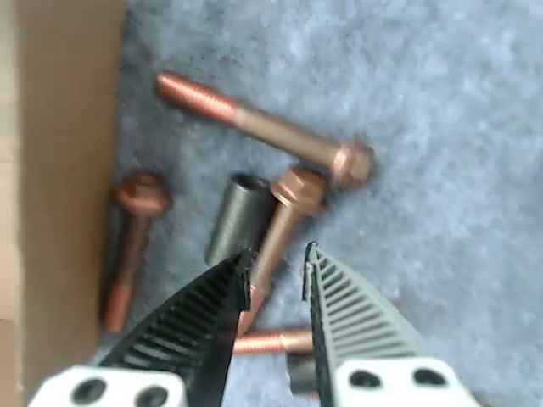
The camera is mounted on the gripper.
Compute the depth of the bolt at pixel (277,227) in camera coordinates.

13.4 cm

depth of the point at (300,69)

12.6 cm

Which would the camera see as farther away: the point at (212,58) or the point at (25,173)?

The point at (212,58)

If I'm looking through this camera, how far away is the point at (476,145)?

12.8 cm

